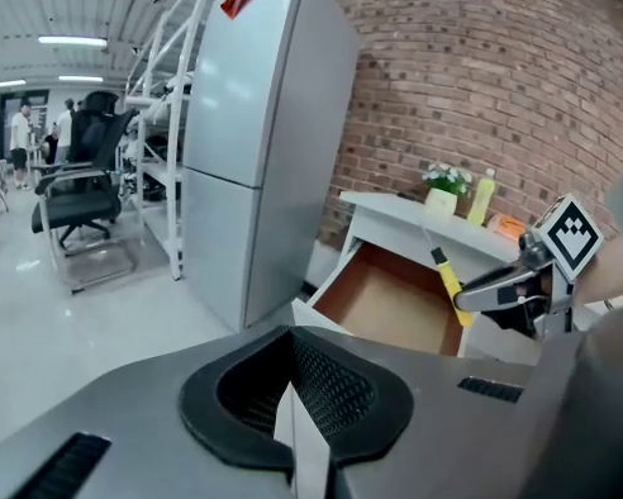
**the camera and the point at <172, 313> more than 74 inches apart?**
No.

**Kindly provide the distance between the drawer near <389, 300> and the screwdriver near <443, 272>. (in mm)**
264 millimeters.

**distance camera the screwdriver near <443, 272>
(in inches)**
9.3 inches.

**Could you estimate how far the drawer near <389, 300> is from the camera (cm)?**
48.1 centimeters.

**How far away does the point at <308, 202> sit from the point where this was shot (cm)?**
84.4 centimeters.

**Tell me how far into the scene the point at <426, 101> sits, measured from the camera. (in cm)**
67.0 centimeters.

